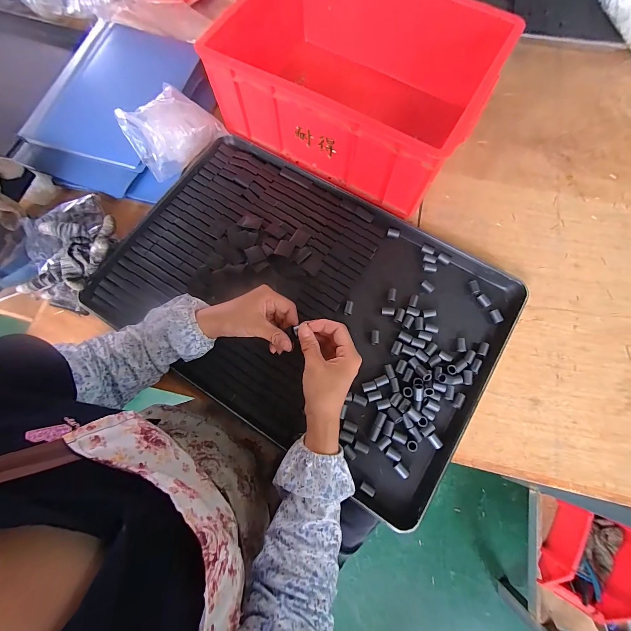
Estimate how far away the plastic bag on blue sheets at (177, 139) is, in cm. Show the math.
Edge pixels: (115, 109), (172, 177)
True size ~ 15.6 cm
Size in the image = sqrt((172 - 115)**2 + (177 - 109)**2) = 89 px
Focal length ~ 300 px
Depth = focal length * true size / size in the image = 300 * 15.6 / 89 = 52.6 cm
